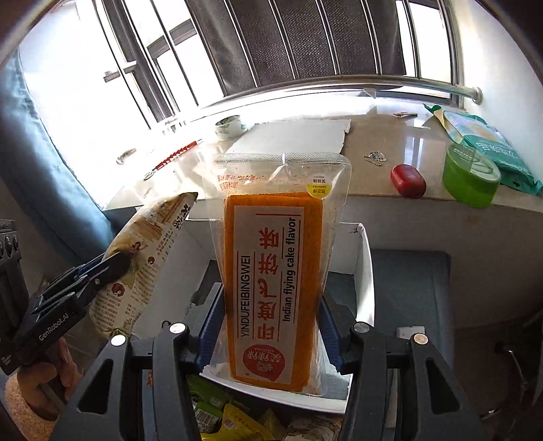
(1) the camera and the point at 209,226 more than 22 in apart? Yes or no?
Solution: no
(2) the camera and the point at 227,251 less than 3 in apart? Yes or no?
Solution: no
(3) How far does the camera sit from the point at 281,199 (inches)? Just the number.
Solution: 3.8
